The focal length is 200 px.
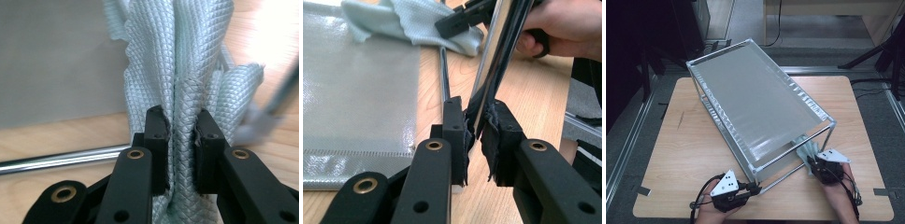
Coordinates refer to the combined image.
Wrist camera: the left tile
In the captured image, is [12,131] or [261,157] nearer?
[261,157]

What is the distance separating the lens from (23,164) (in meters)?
0.122

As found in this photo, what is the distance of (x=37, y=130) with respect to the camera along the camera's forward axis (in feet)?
0.441

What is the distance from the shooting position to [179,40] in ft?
0.284

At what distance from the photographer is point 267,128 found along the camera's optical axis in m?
0.122

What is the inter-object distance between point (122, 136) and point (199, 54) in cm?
7.1

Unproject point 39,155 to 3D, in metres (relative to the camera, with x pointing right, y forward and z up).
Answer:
(-0.066, 0.125, -0.026)

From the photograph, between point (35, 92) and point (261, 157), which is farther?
point (35, 92)

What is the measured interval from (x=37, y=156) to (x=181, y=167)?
3.59 inches

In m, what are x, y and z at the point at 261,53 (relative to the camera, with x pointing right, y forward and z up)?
(0.091, 0.160, 0.048)

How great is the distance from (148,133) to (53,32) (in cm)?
16.5

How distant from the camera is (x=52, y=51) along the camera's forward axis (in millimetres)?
175

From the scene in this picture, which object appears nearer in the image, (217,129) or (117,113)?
(217,129)

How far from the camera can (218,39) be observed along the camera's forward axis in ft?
0.277

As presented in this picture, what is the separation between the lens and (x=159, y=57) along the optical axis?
86mm

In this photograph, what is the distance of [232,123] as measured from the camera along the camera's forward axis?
89 mm

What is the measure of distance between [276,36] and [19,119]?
212 mm

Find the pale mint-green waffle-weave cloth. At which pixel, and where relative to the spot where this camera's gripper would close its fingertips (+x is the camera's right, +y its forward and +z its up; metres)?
(195, 56), offset (0.004, -0.031, 0.029)
